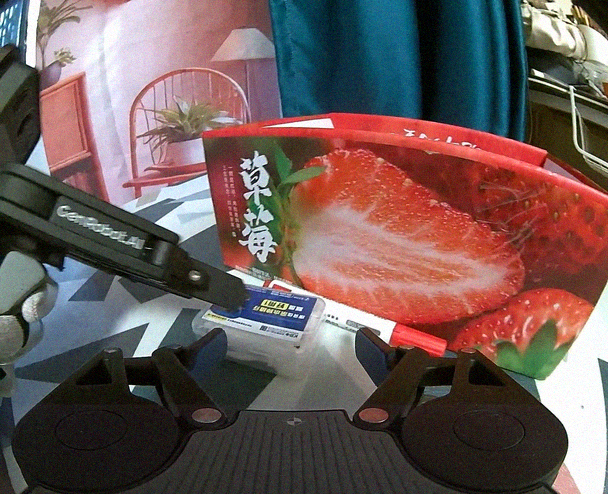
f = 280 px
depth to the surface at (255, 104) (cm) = 85.0
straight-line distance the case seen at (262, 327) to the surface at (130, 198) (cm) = 91.6
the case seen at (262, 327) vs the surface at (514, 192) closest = surface at (514, 192)
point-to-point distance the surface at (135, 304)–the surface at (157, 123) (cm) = 79.0
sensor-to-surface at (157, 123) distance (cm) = 76.8
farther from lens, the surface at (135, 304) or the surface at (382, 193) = surface at (135, 304)
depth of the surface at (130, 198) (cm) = 85.5
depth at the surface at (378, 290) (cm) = 17.8
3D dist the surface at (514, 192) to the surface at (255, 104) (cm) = 93.3
